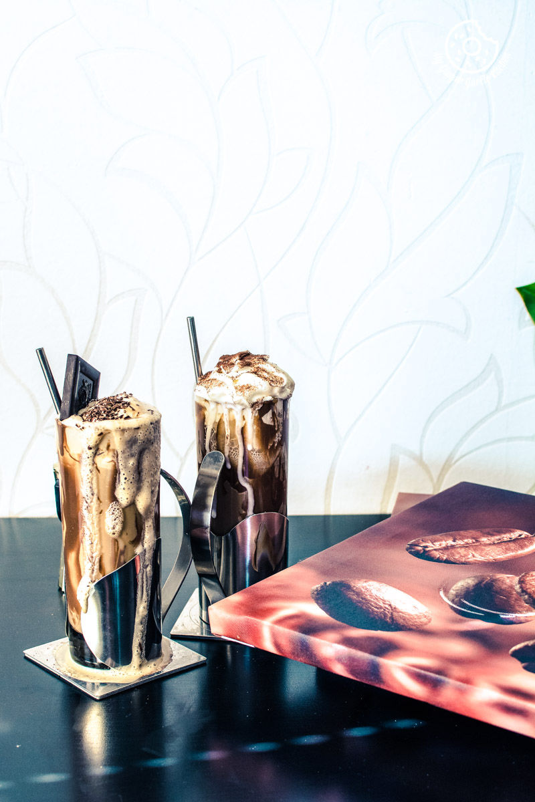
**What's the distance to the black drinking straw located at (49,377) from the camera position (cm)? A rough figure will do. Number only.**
65

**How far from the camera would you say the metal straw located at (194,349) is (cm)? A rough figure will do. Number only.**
69

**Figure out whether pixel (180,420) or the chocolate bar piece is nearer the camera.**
chocolate bar piece

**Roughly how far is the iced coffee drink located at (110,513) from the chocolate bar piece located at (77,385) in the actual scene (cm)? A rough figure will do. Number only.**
7

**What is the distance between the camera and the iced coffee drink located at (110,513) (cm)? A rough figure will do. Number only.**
59

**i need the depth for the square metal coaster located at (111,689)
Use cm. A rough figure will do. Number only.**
60

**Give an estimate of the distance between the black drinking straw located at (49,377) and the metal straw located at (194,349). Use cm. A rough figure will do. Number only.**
10

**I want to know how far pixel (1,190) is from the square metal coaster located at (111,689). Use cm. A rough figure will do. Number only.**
41

